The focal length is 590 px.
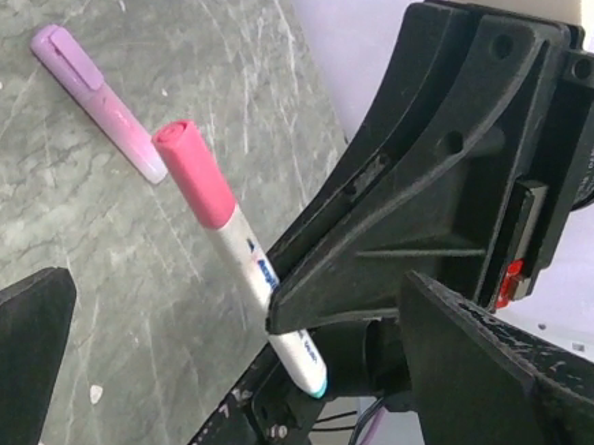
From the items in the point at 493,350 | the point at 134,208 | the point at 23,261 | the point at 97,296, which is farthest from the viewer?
the point at 134,208

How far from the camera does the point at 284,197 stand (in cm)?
54.1

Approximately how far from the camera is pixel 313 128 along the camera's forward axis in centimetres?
61.6

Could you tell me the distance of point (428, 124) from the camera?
20.6 centimetres

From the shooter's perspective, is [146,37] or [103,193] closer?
[103,193]

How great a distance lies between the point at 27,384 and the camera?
121mm

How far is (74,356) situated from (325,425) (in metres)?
0.272

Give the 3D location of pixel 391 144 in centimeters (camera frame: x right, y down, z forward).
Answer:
(3.2, -2.7, 20.5)

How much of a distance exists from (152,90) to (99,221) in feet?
0.376

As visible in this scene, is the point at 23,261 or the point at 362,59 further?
the point at 362,59

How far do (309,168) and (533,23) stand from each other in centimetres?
41.8

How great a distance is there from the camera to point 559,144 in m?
0.199

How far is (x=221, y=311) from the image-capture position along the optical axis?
0.436 m

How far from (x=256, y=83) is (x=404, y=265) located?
1.211 ft

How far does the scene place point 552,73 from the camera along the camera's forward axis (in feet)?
0.611

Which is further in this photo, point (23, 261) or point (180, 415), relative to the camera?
point (180, 415)

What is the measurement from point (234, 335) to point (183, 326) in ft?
0.178

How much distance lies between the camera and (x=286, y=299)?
0.185 meters

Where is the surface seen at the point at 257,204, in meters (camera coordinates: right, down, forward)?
(-0.035, -0.016, 0.502)

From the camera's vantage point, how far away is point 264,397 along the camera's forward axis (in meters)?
0.446

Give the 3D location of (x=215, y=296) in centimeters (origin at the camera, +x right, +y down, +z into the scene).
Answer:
(-6.1, 5.5, 43.4)

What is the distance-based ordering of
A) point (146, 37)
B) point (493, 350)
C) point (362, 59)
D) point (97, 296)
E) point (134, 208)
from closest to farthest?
point (493, 350)
point (97, 296)
point (134, 208)
point (146, 37)
point (362, 59)

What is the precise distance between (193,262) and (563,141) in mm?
282
